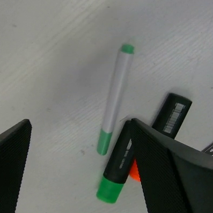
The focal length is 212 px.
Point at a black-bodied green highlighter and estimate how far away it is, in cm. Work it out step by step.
Location: (117, 169)
Edge pixels: (110, 157), (130, 166)
Span in the image = √((130 - 110)² + (166 - 157)²) = 22 px
True span ≈ 2.4 cm
Depth = focal length × true span / span in the image = 212 × 2.4 / 22 = 23.1 cm
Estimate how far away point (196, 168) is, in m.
0.066
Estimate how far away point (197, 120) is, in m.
0.221
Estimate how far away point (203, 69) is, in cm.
20.4
